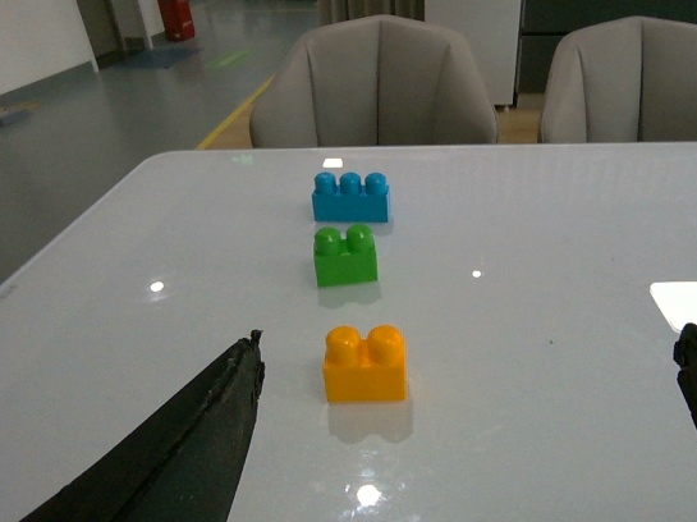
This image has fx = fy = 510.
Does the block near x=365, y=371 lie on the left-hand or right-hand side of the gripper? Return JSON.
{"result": "left"}
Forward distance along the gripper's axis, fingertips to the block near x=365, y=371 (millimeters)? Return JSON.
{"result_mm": 199}
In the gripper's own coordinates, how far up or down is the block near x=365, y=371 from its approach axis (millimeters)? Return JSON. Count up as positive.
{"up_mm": -220}
